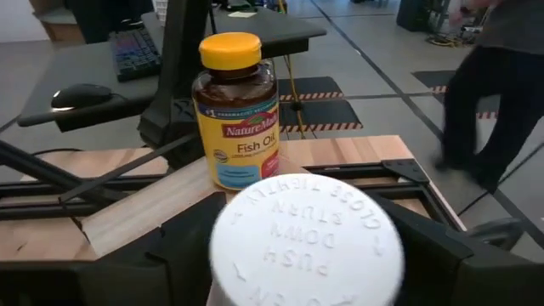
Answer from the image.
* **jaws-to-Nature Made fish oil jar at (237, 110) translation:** 3.5 centimeters left; 1.2 centimeters up; 11.3 centimeters forward
